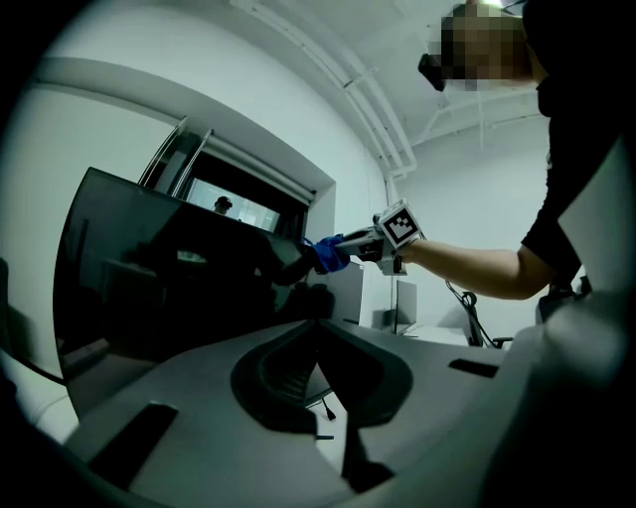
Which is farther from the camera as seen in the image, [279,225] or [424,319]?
[424,319]

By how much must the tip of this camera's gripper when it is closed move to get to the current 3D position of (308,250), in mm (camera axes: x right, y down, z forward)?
(-24, -49, 198)

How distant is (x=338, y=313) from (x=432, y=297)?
1738 millimetres

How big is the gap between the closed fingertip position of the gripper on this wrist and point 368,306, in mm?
1049

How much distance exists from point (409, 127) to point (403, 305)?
8.365 feet

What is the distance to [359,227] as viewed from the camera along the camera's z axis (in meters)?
1.034

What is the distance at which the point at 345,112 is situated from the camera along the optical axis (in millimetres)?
1233

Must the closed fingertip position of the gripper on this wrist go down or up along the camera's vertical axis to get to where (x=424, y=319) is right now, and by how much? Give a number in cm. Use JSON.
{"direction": "down", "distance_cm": 79.0}

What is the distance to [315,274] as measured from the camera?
0.314m

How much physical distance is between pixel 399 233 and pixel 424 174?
229.6cm

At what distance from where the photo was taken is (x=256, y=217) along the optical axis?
84.4cm

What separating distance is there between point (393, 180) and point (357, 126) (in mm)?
850

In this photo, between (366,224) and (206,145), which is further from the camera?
(366,224)

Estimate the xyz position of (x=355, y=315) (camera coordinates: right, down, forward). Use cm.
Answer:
(11.3, 19.5, 40.6)

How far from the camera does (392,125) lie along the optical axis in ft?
4.634

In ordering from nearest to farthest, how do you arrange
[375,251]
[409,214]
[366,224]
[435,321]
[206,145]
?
[409,214], [375,251], [206,145], [366,224], [435,321]

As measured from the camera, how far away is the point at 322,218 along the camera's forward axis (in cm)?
88.8

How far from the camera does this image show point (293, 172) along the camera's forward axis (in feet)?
2.675

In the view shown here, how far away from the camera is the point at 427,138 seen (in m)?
1.678

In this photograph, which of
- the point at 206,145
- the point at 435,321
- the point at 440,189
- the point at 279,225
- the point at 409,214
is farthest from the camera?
the point at 440,189

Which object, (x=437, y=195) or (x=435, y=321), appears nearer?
(x=435, y=321)

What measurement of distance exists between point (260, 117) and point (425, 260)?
0.834 meters

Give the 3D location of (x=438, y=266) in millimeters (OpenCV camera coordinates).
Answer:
(244, 36, 249)

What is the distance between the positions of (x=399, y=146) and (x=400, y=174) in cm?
40.3

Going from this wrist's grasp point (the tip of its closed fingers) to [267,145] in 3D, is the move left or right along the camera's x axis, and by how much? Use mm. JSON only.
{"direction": "left", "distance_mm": 247}

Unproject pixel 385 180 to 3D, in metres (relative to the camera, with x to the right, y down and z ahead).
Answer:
(0.941, -0.940, 1.842)

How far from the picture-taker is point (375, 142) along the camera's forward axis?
4.806 ft
